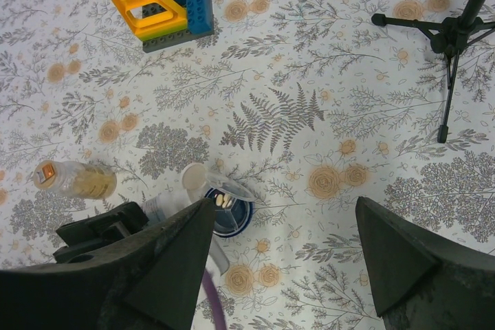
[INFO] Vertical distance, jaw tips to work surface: 246 millimeters
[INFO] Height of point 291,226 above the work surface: 0 millimeters
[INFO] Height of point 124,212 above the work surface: 184 millimeters
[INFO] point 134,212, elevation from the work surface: 175 millimeters
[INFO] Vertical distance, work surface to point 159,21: 37 millimeters
